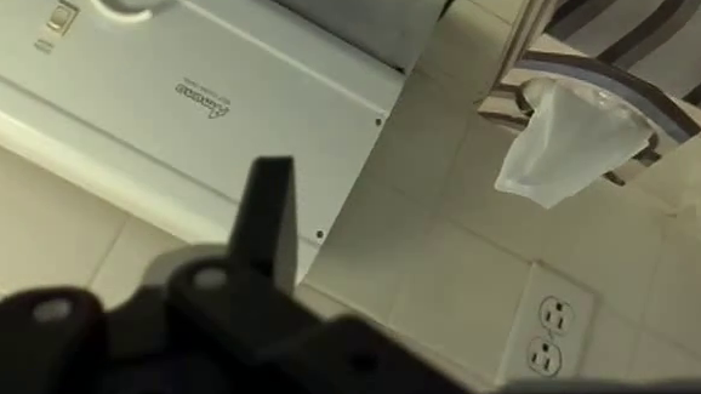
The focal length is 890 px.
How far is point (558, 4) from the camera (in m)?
0.508
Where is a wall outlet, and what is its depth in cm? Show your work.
Location: (546, 331)
Edges: (515, 322), (586, 345)
Size in pixels = sqrt((586 - 515)^2 + (345 - 322)^2) = 75 px
Real size ≈ 6.8 cm
Distance = focal length * real size / size in pixels = 890 * 6.8 / 75 = 80.7 cm
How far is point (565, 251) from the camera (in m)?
0.804
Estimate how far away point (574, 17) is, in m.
0.506
